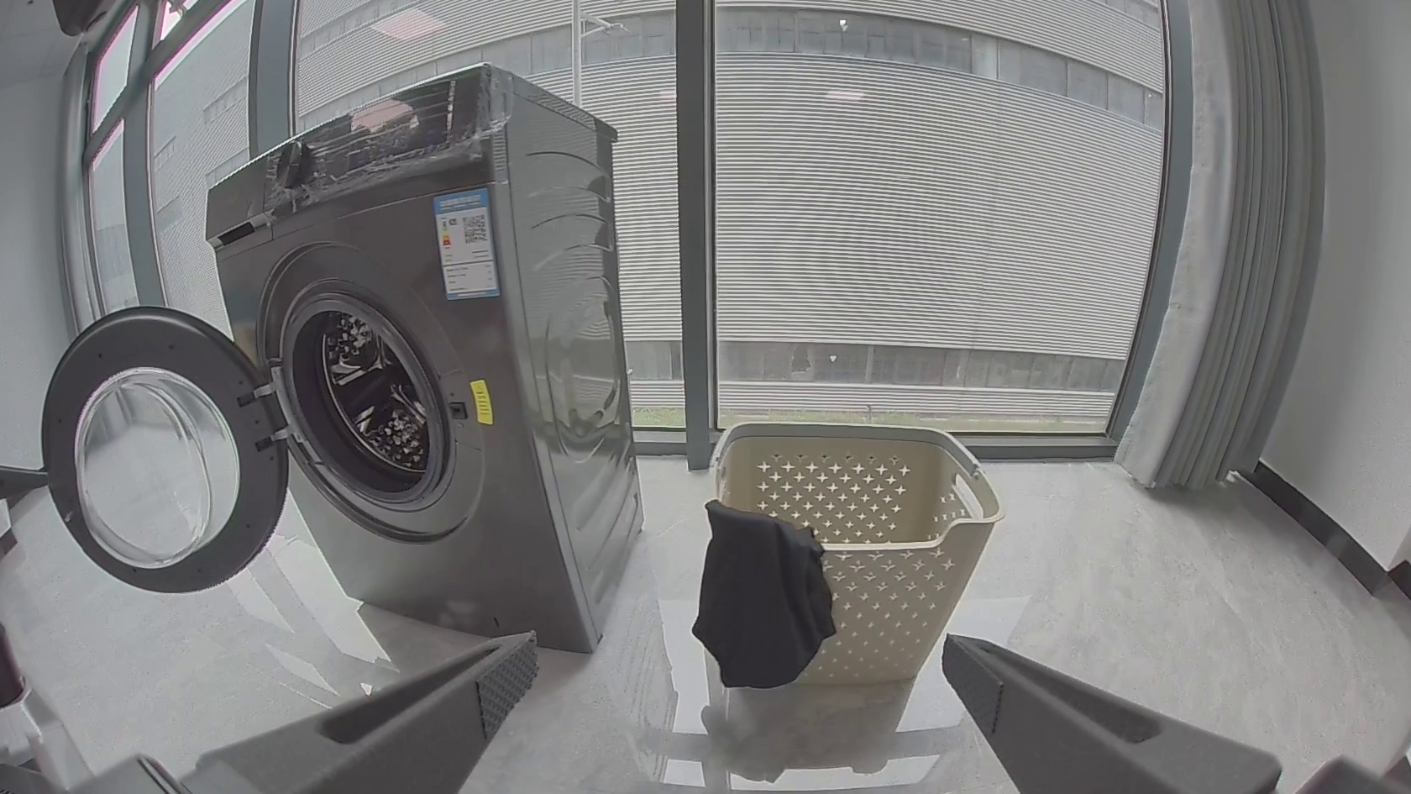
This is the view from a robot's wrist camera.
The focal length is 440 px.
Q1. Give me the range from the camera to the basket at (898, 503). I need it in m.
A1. The basket at (898, 503) appears at a camera distance of 0.738 metres.

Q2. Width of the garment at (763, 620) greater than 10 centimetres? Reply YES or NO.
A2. YES.

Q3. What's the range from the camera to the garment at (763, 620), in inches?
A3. Relative to the camera, the garment at (763, 620) sits at a depth of 18.9 inches.

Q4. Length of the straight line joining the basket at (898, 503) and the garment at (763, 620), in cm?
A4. The straight-line distance between the basket at (898, 503) and the garment at (763, 620) is 37.7 centimetres.

